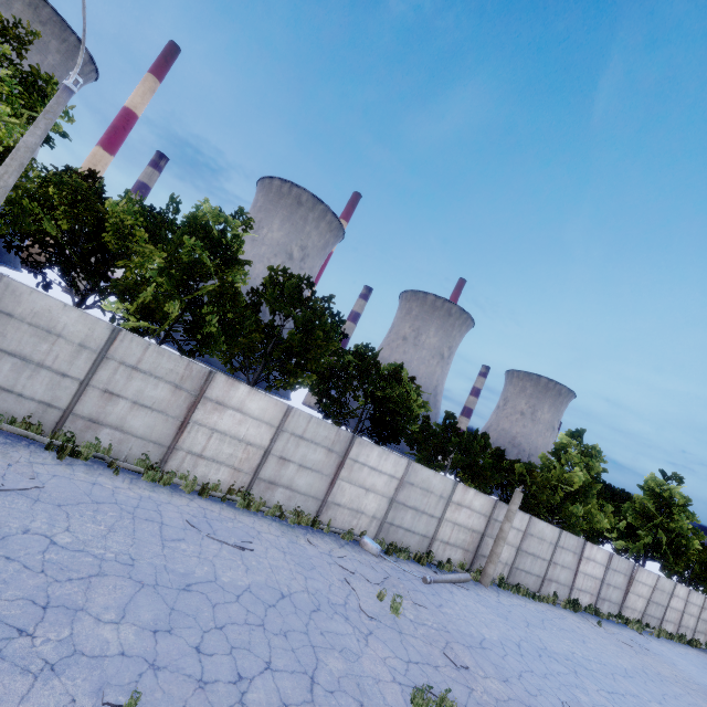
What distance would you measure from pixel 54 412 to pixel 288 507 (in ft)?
26.7

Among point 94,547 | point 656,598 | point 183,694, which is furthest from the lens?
point 656,598

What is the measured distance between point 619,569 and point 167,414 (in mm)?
28601

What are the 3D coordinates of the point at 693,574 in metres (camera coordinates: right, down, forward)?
(33.69, 21.97, 35.06)

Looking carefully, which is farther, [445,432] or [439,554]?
[445,432]

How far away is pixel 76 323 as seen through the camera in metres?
10.3

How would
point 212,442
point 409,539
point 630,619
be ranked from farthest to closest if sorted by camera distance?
point 630,619
point 409,539
point 212,442

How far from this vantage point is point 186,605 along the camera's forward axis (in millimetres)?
6594

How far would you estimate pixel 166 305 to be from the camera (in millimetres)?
15297

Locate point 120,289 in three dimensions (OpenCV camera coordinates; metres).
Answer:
(-8.73, -2.39, 13.27)

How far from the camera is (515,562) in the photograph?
1873 centimetres

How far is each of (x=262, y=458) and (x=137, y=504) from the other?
4.36 m

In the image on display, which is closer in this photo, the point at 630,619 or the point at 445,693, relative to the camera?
the point at 445,693

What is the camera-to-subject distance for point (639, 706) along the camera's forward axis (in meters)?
11.8

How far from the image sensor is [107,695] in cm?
447

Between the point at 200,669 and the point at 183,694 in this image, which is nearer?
the point at 183,694

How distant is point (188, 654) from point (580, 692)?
12172 millimetres

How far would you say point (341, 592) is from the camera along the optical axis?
975cm

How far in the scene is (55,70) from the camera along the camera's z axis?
2598 inches

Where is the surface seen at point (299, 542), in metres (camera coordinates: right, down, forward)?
(-1.75, 6.18, 11.54)

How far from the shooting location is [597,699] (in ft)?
35.4

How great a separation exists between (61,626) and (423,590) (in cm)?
1103

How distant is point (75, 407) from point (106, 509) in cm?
387
